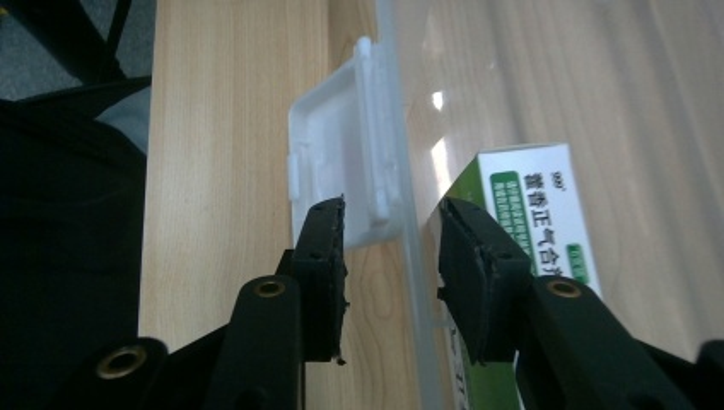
foreground pick, the spot at pixel <509, 284> vs the spot at pixel <595, 210>: spot at pixel <509, 284>
the green-and-white carton seen at <535, 205> depth value (mm): 110
3D distance between the wooden table seen at <222, 110> and the spot at pixel <144, 299> (mm): 118
